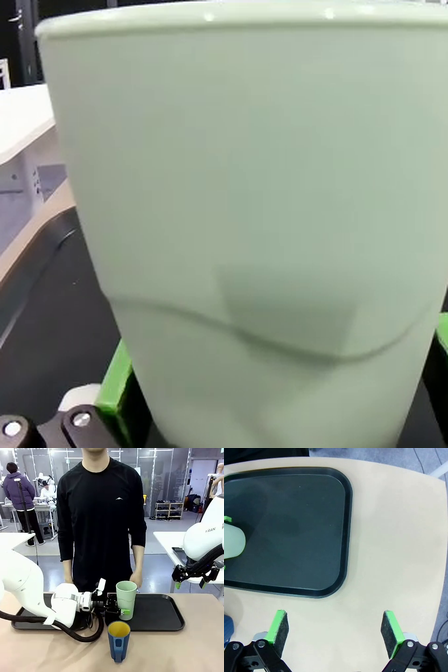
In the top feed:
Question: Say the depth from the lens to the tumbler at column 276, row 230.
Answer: approximately 2.5 inches

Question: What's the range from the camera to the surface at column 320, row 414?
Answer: approximately 3.3 inches

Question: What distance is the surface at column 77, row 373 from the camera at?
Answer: approximately 8.9 inches

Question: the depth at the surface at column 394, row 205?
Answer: approximately 2.5 inches

